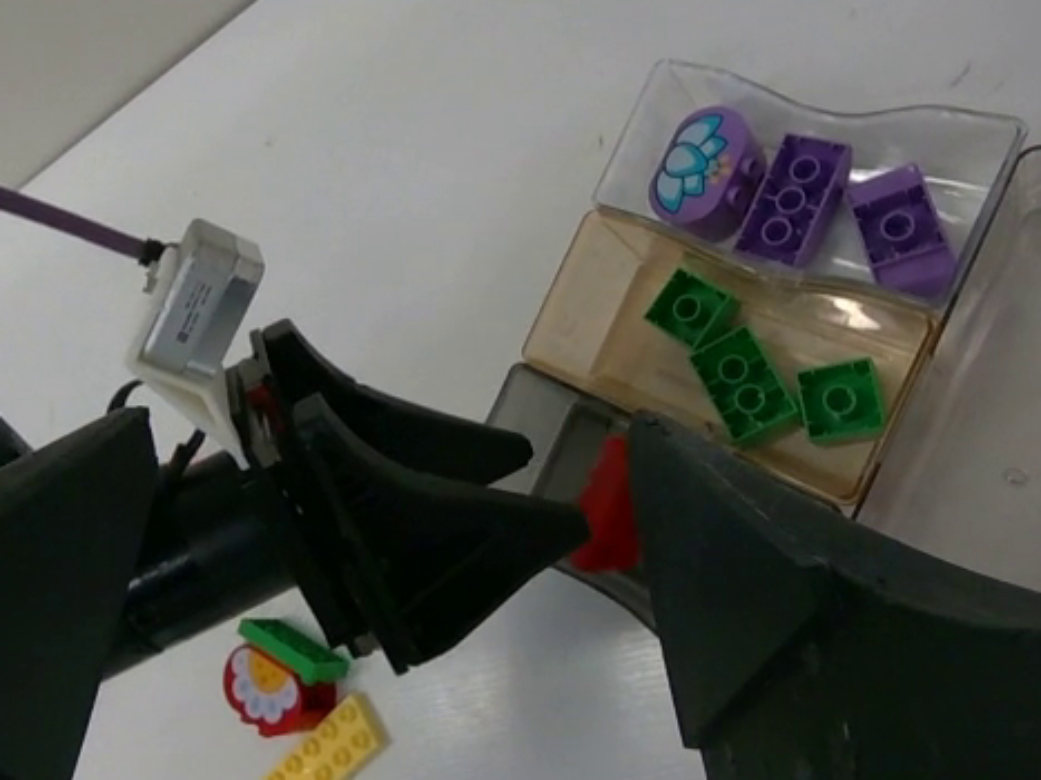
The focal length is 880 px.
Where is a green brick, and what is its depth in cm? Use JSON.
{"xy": [750, 397], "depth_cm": 40.1}
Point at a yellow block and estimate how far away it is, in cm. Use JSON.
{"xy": [344, 743], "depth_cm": 48.2}
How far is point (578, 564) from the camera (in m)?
0.398
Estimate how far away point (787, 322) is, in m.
0.414
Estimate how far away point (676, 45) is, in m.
0.495
